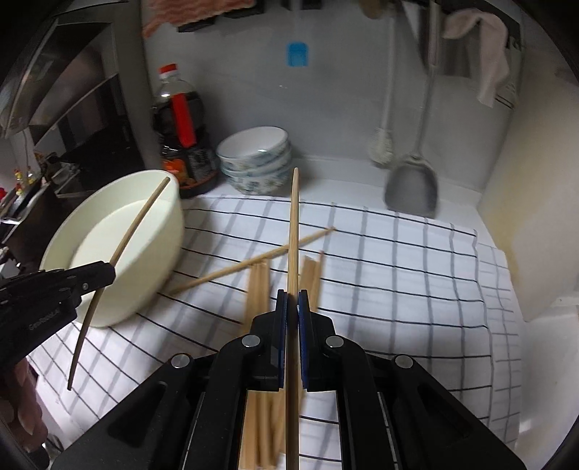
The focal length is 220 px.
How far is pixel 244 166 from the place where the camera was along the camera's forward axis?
305 mm

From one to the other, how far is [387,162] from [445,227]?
157mm

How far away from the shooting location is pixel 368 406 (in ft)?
0.148

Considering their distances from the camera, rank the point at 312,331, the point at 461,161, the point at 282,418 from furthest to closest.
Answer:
the point at 461,161 → the point at 282,418 → the point at 312,331

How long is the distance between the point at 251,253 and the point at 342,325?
14.8 centimetres

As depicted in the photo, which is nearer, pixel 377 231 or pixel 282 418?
pixel 282 418

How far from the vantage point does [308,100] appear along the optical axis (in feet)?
1.055

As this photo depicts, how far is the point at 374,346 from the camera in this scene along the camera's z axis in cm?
20.0

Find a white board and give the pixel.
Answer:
(536,235)

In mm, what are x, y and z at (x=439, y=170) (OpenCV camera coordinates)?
(288, -147, 342)

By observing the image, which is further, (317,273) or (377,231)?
(377,231)

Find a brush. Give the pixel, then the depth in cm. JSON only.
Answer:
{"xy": [382, 145], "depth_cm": 33.0}

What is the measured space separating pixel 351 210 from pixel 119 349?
1.206 feet

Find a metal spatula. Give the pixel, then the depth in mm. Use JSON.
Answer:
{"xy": [413, 184], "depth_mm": 291}

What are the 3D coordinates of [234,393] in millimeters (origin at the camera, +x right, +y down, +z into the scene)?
(-15, 40, 50)

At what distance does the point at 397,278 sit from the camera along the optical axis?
254 mm

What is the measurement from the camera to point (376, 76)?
25.9cm

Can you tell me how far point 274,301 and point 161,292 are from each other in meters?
0.152

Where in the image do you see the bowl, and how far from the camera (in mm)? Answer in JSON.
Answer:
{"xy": [145, 253], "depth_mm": 199}

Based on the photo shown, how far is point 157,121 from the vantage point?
0.289m

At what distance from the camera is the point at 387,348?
0.197 meters
